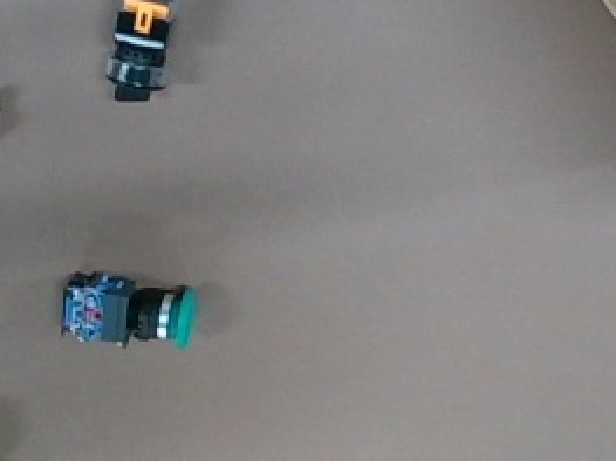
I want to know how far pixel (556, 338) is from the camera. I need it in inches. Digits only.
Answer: 23.6
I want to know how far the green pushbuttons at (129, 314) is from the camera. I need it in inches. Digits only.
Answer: 22.2
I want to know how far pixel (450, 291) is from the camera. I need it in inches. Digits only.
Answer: 23.1
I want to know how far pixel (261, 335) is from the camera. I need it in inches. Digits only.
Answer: 23.5
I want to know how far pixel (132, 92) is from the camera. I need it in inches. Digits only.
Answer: 20.4
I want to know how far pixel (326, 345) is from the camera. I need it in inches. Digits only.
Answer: 23.6
